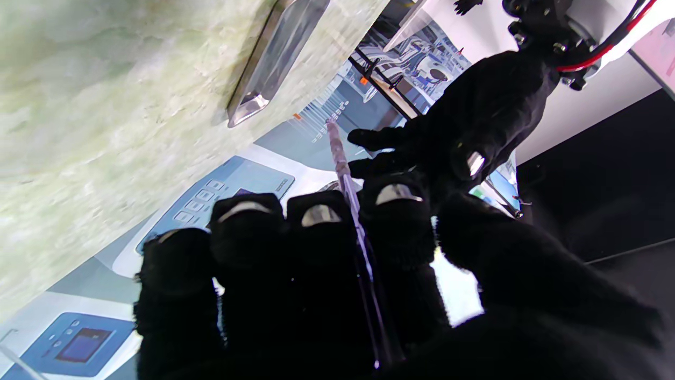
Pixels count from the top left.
distance camera the point at 350,94
Use millimeters. 1217mm.
How far away from the viewer does the point at 585,192 sit in millimeters? 2957mm.
How far does the camera sit from the point at 588,108 in millimeters? 2831mm.
From where the camera stands, is the point at 119,236 or the point at 574,78 closer? The point at 574,78.
How far apart are the point at 119,236 and the point at 588,108 in real space, point to point in millimeters? 3755mm.
